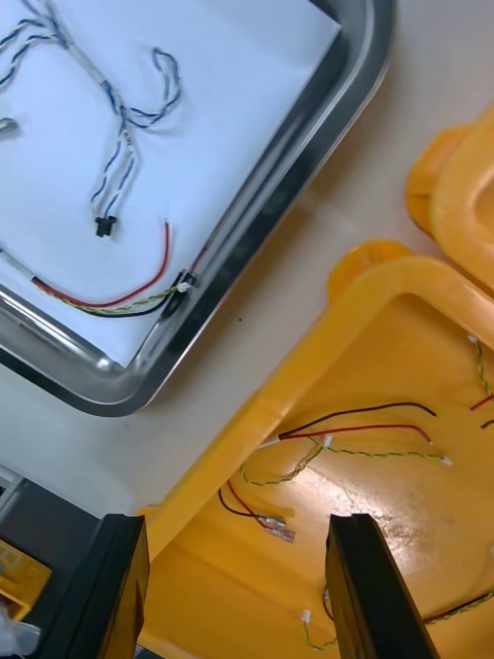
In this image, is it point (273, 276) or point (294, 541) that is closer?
point (273, 276)

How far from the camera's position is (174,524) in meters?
0.223

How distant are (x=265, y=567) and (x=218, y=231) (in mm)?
266

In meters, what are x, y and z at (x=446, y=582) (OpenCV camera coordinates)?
(0.157, 0.192, 0.304)

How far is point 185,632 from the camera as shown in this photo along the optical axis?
284mm

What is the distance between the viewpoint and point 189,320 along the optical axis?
0.684ft

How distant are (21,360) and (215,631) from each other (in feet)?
0.788

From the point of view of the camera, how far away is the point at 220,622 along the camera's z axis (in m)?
0.303

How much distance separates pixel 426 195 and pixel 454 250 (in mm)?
52

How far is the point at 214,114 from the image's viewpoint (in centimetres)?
19.5

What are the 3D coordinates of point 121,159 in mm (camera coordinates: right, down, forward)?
(-60, -88, 209)

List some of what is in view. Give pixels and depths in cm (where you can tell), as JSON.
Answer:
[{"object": "rim-side red-and-yellow cable", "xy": [114, 301]}, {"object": "shiny metal tray", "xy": [93, 386], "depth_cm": 24.6}]

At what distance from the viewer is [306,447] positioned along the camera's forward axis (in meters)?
0.268

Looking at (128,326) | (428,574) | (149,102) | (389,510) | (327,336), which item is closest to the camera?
(327,336)

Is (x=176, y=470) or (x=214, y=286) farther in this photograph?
(x=176, y=470)

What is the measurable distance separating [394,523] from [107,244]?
0.880 ft

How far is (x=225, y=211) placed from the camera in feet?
0.699

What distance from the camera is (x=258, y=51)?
18.3cm
